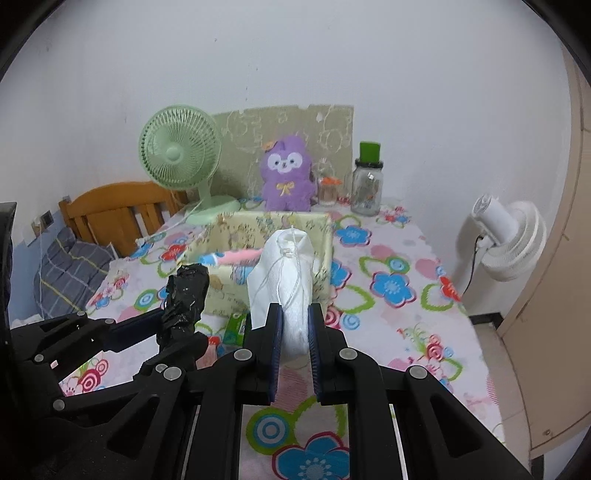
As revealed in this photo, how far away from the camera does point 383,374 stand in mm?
70

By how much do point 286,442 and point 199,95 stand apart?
813mm

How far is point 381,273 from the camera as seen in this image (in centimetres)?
38.1

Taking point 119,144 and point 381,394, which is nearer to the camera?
point 381,394

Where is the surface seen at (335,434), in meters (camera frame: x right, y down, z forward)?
(0.043, 0.186, 0.176)

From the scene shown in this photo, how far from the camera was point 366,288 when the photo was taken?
354 mm

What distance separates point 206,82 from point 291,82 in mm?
258

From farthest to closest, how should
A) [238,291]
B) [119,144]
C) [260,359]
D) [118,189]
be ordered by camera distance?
[118,189]
[119,144]
[238,291]
[260,359]

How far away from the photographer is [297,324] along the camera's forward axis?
4.68 inches

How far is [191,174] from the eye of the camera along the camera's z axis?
0.472 m

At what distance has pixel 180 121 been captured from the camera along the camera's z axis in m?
0.392

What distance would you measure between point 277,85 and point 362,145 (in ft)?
0.981

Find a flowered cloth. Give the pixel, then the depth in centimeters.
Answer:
(406, 265), 39.3 centimeters

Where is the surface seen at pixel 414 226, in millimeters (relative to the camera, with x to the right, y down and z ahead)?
(307, -69, 515)

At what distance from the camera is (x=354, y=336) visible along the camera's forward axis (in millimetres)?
281

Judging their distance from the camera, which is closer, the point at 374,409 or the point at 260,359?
the point at 374,409

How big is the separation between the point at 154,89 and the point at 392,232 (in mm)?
853

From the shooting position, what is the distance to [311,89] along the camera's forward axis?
19.99 inches
